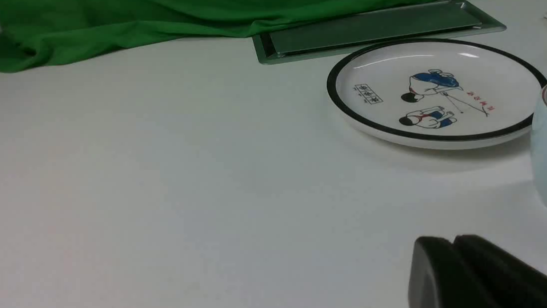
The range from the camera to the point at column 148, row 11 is 59.0 centimeters.
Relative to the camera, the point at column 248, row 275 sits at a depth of 28.1 centimeters.
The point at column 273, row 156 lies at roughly 37.8 centimeters from the camera.
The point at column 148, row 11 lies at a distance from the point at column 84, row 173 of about 29.1 centimeters.
